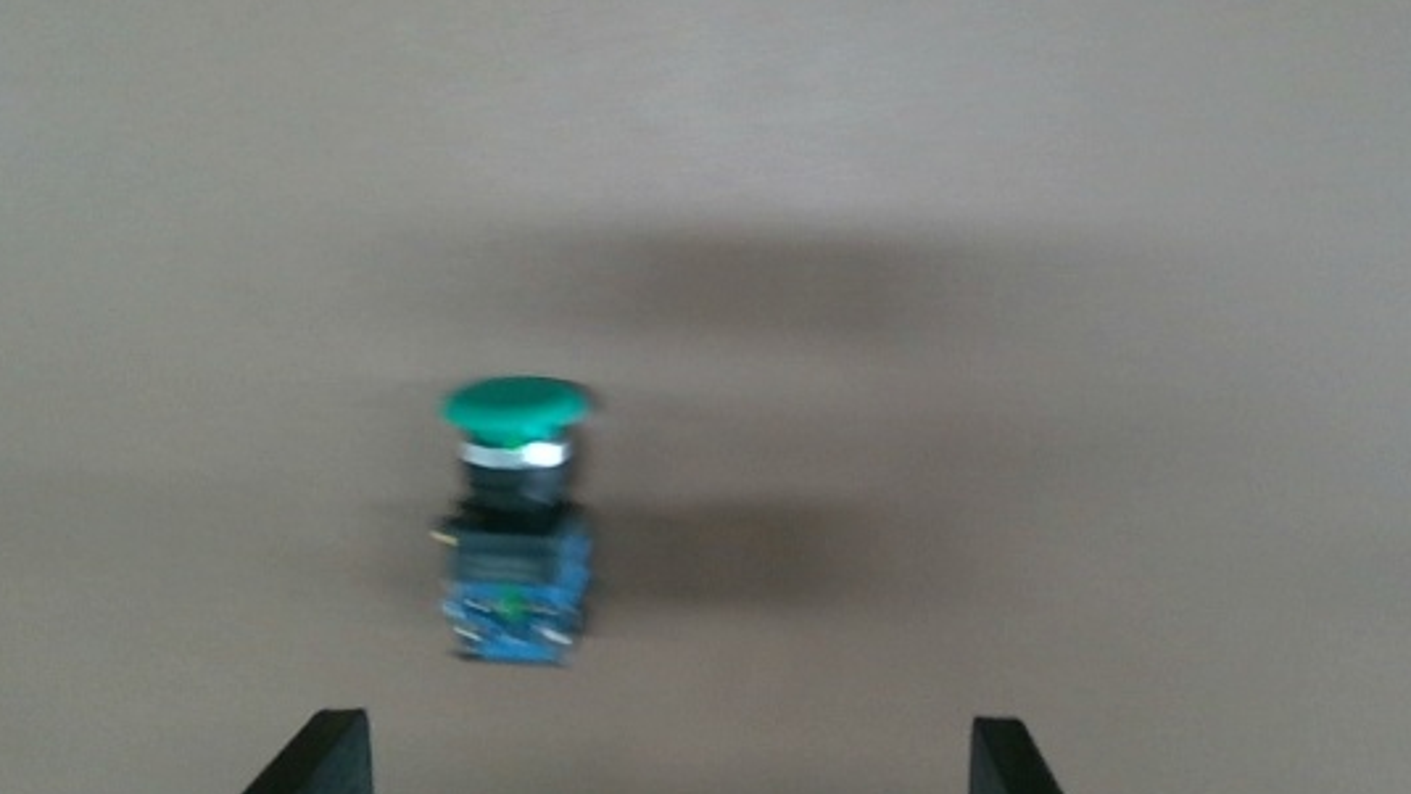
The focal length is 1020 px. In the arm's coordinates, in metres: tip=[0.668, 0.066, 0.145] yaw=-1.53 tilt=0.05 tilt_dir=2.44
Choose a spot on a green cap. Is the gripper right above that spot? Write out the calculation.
Green cap: at (510, 412)
Where the gripper would land: (723, 491)
Error right in the picture: about -0.056 m
Error up in the picture: about 0.031 m
Picture right, in the arm's axes = (cos(yaw), sin(yaw)) = (cos(-1.53), sin(-1.53)) = (0.041, -0.999)
Picture up, in the arm's axes = (-sin(yaw), cos(yaw)) = (0.999, 0.041)
Move = error right * picture right + error up * picture up = -0.056 * (0.041, -0.999) + 0.031 * (0.999, 0.041) = (0.029, 0.057) m
Target = tip + move = (0.668, 0.066) + (0.029, 0.057) = (0.697, 0.123) m
Length of the move = sqrt(0.029^2 + 0.057^2) = 0.064 m
Lined up (within 0.02 m)? 0.064 >= 0.02, so no
